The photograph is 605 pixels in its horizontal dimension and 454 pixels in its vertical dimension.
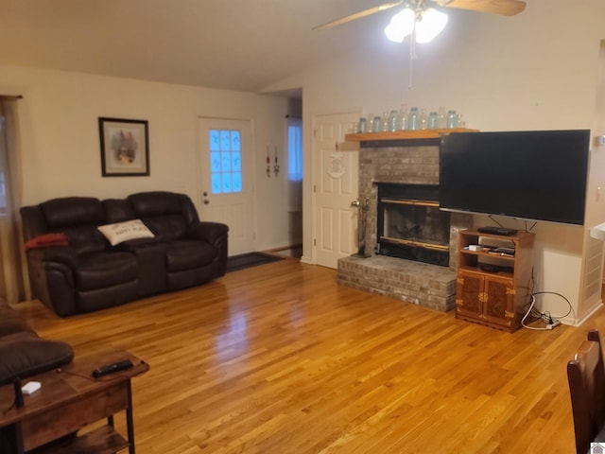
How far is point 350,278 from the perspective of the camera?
16.7 feet

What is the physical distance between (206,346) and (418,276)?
2143mm

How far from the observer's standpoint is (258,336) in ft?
12.3

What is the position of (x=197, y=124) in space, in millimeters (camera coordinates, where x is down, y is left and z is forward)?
(-1366, 1403, 6141)

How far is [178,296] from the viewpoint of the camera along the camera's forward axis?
4836 millimetres

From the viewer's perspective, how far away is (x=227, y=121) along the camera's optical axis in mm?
6465

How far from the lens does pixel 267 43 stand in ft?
16.1

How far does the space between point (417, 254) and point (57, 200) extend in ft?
12.6

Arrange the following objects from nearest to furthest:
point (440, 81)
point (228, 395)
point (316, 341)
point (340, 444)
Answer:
point (340, 444)
point (228, 395)
point (316, 341)
point (440, 81)

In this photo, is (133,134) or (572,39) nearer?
(572,39)

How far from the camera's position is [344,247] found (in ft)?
19.0

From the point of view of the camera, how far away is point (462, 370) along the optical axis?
3.16 m

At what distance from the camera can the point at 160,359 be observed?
3.34 meters

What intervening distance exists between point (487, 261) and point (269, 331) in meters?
2.16

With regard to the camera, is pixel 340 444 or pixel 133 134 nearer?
pixel 340 444

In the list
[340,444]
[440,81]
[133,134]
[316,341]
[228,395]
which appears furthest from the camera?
[133,134]

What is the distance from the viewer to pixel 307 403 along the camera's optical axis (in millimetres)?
2752

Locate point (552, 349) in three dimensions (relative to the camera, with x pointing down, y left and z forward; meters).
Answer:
(0.93, -1.89, 3.49)

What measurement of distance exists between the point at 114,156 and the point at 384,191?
3151 millimetres

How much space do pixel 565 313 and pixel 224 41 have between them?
164 inches

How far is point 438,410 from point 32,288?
4081 mm

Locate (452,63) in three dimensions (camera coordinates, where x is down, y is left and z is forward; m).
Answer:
(-1.61, -1.48, 4.54)

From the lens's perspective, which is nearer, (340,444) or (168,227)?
(340,444)
